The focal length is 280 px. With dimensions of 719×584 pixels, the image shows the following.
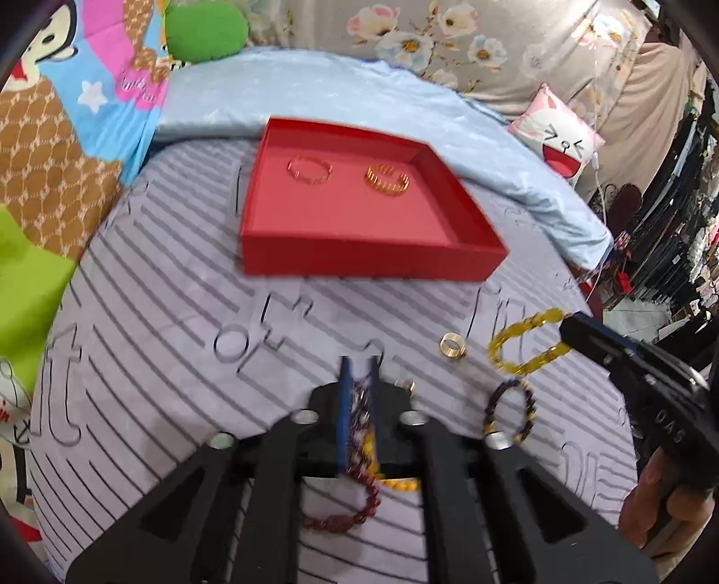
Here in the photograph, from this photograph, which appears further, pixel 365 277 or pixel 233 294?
pixel 365 277

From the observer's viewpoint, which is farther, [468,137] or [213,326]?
[468,137]

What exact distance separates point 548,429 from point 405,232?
0.256 m

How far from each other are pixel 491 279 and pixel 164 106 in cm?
55.4

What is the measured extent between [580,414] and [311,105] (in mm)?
591

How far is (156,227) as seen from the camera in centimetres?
20.9

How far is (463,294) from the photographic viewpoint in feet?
0.870

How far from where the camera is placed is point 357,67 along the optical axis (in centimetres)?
73.0

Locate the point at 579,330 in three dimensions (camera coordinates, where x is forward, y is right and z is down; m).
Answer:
(0.123, 0.128, 0.022)

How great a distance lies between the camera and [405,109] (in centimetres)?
52.4

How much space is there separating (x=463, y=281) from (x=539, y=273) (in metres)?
0.165

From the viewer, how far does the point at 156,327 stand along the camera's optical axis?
16.1cm

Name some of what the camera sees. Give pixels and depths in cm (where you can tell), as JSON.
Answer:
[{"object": "gold ring", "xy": [452, 346]}, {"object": "gold chain bangle", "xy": [388, 179]}, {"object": "red tray", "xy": [369, 263], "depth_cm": 22.0}, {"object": "yellow bead bracelet", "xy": [524, 348]}, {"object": "dark purple bead bracelet", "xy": [360, 400]}, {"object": "dark red bead bracelet", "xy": [346, 517]}]

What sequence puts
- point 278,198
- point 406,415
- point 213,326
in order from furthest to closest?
point 278,198
point 213,326
point 406,415

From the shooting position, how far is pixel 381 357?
0.659 feet

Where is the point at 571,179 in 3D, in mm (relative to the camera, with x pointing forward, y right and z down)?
(823, 870, -467)

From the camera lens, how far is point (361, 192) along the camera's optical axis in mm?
320

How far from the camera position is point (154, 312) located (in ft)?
0.546
